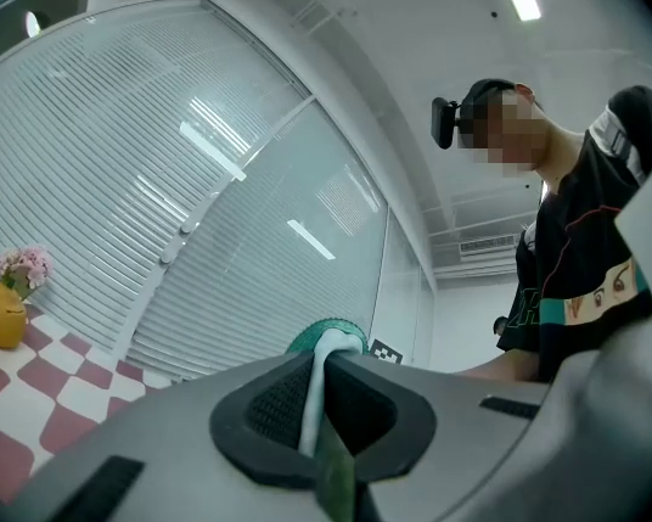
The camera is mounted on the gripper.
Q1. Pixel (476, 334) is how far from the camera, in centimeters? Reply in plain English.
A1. Relative to the camera, pixel (476, 334) sits at a depth of 228.4 cm.

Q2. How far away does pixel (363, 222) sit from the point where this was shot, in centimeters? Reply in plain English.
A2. Pixel (363, 222) is at a depth of 121.2 cm.

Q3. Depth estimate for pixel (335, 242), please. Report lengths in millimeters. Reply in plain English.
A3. The estimated depth of pixel (335, 242) from the camera is 955 mm.

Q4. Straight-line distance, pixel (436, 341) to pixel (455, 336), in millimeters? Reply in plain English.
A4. Between pixel (436, 341) and pixel (455, 336), the distance is 310 mm.

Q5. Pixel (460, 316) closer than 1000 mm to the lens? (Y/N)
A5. N

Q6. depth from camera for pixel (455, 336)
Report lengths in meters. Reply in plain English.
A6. The depth of pixel (455, 336) is 2.444 m.

